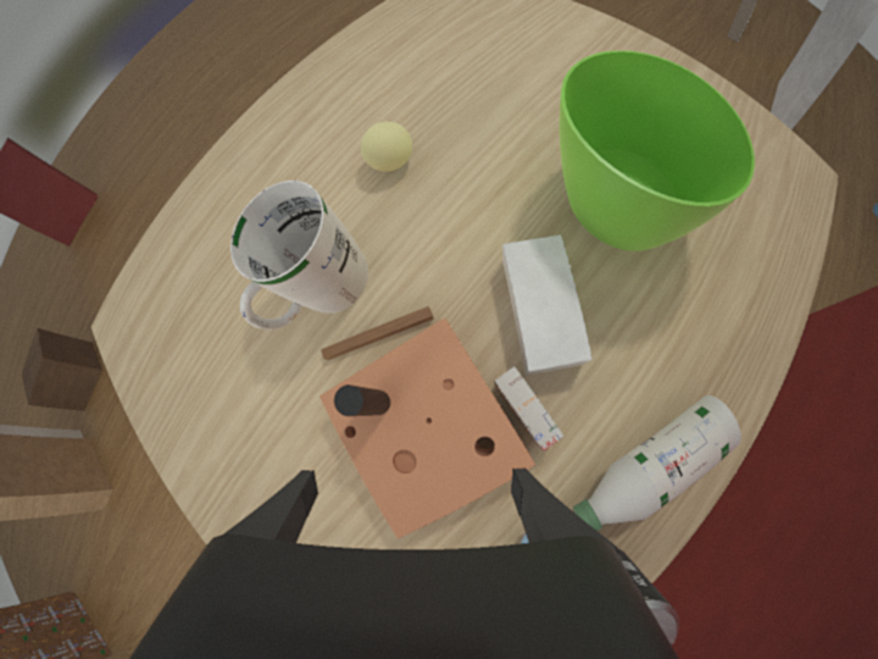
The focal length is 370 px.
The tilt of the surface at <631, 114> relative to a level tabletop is 79 degrees.
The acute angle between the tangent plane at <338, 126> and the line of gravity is 90 degrees.
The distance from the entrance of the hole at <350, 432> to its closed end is 15 mm.
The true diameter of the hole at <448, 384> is 10 mm.
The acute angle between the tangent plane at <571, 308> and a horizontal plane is 0 degrees.
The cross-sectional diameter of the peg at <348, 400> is 21 mm.
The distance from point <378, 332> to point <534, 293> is 146 mm.
